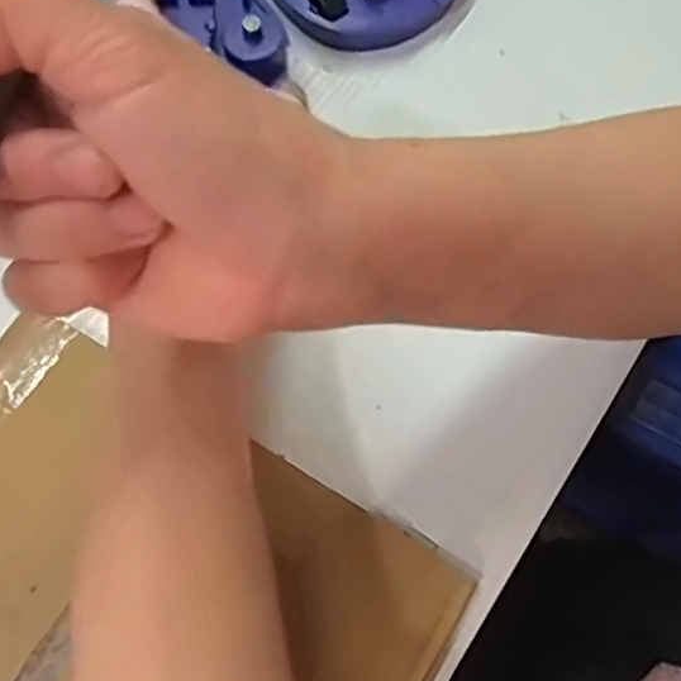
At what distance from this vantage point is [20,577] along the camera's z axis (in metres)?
0.275

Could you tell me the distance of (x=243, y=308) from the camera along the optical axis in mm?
189

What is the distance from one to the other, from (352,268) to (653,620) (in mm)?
298

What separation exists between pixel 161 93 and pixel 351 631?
0.212 m

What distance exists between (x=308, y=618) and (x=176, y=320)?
14.6cm

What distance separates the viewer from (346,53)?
14.69 inches

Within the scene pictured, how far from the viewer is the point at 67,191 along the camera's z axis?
0.170m

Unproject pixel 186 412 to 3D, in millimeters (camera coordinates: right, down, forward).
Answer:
(-50, 23, 229)

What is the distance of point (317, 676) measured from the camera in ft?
0.882

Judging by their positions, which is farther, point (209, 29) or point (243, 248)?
point (209, 29)

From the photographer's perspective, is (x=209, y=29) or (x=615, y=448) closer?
(x=209, y=29)

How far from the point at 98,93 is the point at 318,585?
0.203m

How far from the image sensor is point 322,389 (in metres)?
0.313

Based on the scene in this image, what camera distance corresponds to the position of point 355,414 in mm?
314

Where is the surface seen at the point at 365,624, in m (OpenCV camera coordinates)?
(0.009, 0.113, 0.282)

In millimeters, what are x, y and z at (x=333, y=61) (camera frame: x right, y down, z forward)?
(-5, -140, 375)

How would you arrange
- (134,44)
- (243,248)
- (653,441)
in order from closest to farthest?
1. (134,44)
2. (243,248)
3. (653,441)

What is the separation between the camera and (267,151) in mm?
167

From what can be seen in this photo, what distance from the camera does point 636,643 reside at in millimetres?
386

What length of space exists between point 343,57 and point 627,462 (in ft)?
1.752

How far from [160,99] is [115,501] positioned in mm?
123

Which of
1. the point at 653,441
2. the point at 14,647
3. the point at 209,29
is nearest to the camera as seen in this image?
the point at 14,647

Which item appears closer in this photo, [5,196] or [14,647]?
[5,196]
